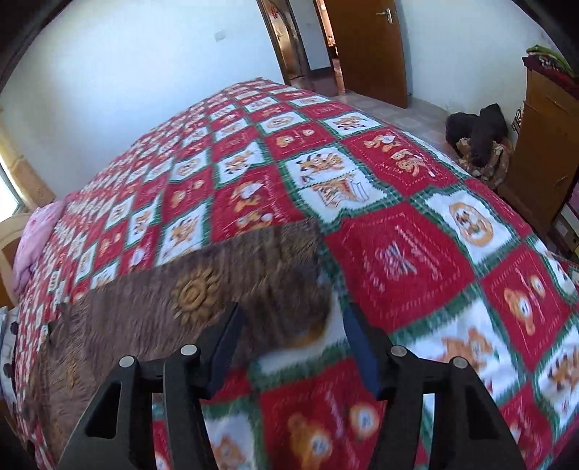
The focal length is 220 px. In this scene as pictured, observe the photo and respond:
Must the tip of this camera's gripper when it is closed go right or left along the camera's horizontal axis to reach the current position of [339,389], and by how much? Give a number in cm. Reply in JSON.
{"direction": "right", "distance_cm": 3.0}

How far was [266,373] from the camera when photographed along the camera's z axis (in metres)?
0.140

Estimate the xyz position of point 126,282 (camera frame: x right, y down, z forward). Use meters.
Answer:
(-0.224, 0.047, 0.237)

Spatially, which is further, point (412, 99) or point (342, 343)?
point (412, 99)

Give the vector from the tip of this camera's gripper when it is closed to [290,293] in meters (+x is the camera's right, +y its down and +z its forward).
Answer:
(-0.003, -0.003, 0.038)

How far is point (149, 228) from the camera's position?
0.297 m

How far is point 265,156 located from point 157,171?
0.980 feet

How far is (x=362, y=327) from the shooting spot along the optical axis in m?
0.090

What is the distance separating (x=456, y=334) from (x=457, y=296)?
1.17 inches

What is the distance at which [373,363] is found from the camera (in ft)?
0.232

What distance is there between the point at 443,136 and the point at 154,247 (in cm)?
177.3

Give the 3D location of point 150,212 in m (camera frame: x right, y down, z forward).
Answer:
(-0.244, -0.062, 0.325)

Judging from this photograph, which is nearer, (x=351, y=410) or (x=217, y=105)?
(x=351, y=410)

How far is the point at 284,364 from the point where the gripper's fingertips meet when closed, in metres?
0.046

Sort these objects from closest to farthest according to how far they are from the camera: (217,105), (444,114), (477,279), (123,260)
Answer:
1. (477,279)
2. (123,260)
3. (217,105)
4. (444,114)

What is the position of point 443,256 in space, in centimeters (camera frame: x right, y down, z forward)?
(12.5, 0.7, 15.2)

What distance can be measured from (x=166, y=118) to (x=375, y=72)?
2.008 m

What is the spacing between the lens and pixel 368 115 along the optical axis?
34.0 centimetres

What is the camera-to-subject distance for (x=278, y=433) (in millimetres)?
111

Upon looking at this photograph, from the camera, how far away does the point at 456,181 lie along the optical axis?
19.7 cm

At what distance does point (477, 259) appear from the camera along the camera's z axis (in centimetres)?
14.1

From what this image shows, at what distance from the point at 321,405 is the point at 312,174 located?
0.237 meters

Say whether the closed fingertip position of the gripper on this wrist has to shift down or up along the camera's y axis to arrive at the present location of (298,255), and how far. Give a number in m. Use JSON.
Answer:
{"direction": "up", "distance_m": 0.031}

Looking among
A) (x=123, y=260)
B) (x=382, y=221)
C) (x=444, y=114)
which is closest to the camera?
(x=382, y=221)

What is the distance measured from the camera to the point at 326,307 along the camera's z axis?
0.155 m

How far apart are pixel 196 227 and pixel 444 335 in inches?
11.05

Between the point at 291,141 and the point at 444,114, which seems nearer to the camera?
the point at 291,141
